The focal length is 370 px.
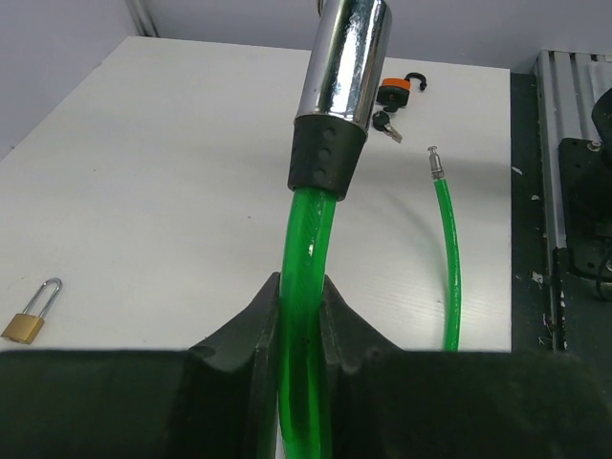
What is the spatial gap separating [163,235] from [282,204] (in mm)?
146

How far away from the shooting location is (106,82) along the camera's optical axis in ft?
2.075

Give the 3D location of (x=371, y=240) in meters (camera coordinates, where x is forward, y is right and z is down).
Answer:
(0.416, 0.070, 0.006)

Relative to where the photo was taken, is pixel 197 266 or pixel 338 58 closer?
pixel 338 58

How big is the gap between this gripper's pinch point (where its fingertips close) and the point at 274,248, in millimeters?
272

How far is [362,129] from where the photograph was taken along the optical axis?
10.5 cm

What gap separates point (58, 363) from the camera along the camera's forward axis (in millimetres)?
34

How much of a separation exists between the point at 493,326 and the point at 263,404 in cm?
34.2

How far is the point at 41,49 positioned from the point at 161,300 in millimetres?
472

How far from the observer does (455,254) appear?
1.290ft

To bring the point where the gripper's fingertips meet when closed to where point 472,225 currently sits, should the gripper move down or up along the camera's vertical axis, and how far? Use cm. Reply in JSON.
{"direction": "up", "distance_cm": 3.0}

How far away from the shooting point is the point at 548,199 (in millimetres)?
444

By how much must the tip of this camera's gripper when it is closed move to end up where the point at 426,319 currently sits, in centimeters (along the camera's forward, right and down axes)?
(21.1, 11.9, 6.4)

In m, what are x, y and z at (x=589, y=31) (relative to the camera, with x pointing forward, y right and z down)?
(0.558, 0.427, -0.310)

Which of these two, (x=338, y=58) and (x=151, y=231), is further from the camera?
(x=151, y=231)

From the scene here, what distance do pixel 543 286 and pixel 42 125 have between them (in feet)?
2.387

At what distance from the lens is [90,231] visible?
45.1cm

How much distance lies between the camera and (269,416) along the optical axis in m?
0.082

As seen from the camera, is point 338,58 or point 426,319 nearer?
point 338,58

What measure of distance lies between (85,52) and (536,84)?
0.755 metres

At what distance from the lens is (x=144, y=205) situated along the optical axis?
1.540 ft

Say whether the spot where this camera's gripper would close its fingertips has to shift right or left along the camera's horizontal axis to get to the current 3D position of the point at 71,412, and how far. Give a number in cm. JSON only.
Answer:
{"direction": "left", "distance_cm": 1.6}

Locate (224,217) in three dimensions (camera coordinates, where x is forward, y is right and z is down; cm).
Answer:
(44.9, -10.2, -2.1)

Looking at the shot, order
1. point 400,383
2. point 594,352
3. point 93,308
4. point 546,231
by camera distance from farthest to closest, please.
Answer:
point 546,231, point 93,308, point 594,352, point 400,383

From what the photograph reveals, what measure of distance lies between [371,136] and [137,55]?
0.475m

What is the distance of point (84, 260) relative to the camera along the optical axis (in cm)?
42.8

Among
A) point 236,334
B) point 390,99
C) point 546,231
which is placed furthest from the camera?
point 390,99
